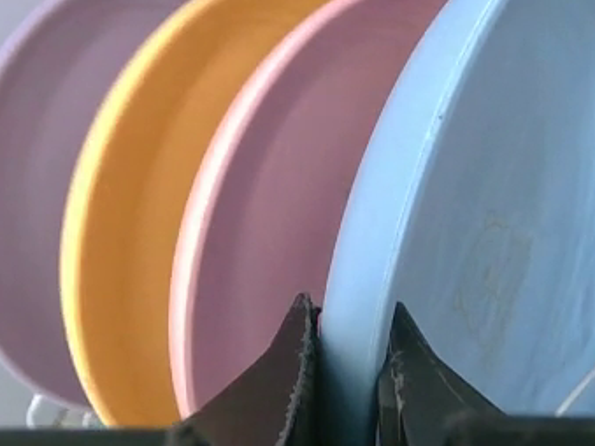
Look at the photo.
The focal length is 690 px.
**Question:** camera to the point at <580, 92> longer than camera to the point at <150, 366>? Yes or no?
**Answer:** no

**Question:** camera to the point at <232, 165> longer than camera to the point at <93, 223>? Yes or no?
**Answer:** no

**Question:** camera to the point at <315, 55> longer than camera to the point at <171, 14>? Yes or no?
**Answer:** no

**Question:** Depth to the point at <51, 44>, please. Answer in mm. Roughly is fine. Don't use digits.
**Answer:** two hundred fifty-three millimetres

